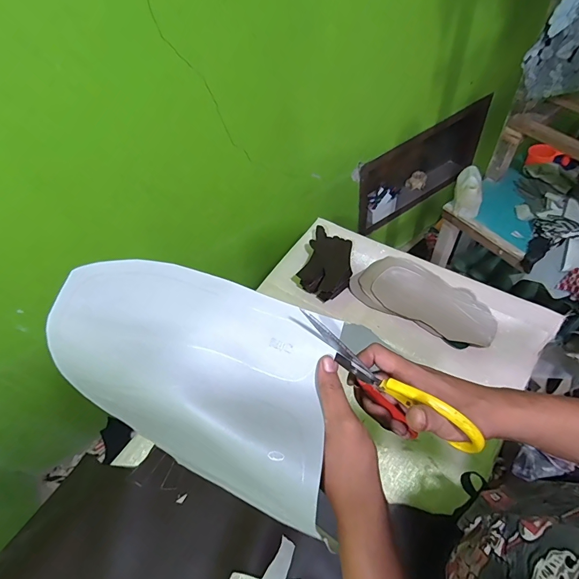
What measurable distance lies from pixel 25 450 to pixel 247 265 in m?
0.979

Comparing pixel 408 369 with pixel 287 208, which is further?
pixel 287 208

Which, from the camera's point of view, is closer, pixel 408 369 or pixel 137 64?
pixel 408 369

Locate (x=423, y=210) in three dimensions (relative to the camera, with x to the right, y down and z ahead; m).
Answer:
(0.605, -0.356, 1.717)

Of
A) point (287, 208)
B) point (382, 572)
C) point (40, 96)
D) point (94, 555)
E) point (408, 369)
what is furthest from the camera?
point (287, 208)

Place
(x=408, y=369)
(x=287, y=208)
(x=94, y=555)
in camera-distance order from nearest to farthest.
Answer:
(x=408, y=369) < (x=94, y=555) < (x=287, y=208)

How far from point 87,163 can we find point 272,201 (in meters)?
0.507

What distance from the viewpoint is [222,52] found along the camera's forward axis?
830 millimetres

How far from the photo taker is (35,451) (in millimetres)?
1320

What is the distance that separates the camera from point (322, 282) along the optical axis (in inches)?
34.47

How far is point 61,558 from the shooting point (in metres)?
0.665

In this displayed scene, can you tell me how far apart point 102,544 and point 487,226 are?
3.812 ft

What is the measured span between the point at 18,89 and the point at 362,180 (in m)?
1.010

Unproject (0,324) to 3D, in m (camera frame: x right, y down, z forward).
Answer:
(-0.714, 0.088, 0.949)

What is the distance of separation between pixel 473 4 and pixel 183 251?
1.072 m

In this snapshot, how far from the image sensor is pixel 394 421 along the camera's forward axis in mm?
411

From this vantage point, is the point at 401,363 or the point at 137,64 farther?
the point at 137,64

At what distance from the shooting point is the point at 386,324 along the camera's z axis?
85.1 cm

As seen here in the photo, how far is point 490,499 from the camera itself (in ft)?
1.313

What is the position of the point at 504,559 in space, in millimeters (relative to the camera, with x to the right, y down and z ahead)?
(180, 226, 318)

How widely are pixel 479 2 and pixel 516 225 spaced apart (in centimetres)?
63.3

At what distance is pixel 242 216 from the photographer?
45.03 inches

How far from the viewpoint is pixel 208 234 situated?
1121 millimetres
